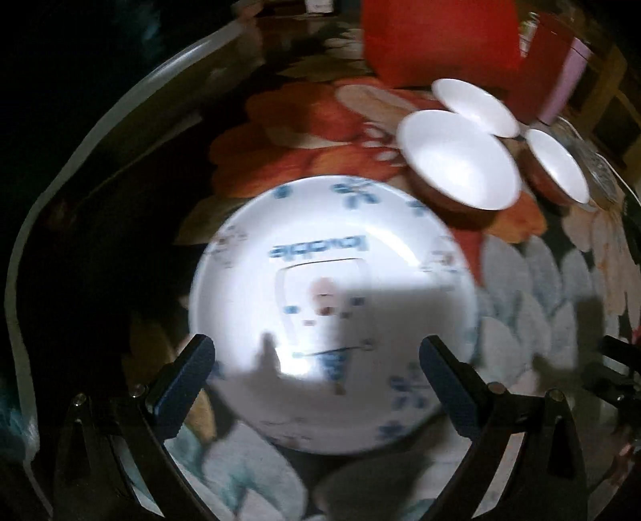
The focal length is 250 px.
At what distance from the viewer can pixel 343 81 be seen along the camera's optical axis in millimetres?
276

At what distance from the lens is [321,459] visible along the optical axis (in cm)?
14.2

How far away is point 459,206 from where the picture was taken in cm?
15.9

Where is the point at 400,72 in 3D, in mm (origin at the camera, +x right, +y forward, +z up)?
(108, 241, 260)

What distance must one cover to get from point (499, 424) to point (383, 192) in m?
0.158

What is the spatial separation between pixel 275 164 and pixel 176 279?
144 millimetres

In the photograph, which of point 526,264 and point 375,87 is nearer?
point 526,264

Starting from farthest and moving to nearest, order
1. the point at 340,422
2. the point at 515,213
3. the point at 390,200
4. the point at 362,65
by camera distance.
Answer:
1. the point at 362,65
2. the point at 515,213
3. the point at 390,200
4. the point at 340,422

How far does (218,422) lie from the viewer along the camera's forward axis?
0.505 ft

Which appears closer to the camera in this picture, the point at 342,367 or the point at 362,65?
the point at 342,367

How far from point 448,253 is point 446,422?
130mm

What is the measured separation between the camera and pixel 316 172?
22.0 centimetres

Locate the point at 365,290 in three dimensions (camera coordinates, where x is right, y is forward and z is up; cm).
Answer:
(3.3, 17.4, -1.7)

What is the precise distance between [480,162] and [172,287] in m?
0.307

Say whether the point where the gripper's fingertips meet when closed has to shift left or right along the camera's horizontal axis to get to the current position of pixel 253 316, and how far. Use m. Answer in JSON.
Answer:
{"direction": "left", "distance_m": 0.047}

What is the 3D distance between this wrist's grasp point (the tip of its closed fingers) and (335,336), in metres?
0.039

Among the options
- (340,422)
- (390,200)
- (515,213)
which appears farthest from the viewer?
(515,213)

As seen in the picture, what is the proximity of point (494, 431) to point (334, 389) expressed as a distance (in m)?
0.121

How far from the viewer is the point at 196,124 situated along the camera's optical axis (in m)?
0.254

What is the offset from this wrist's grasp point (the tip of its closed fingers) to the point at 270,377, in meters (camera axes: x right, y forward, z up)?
(-0.034, 0.025, -0.041)

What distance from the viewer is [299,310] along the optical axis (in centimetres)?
17.2

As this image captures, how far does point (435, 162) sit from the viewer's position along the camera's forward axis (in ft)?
0.648

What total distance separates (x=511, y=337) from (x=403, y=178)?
0.583 feet

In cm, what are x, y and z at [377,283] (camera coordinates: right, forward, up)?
(4.2, 17.5, -1.2)

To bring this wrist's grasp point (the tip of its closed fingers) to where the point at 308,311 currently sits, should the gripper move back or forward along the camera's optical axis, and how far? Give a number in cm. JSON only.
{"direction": "forward", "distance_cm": 4.1}

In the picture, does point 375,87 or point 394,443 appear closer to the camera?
point 394,443

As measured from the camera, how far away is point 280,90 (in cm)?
27.1
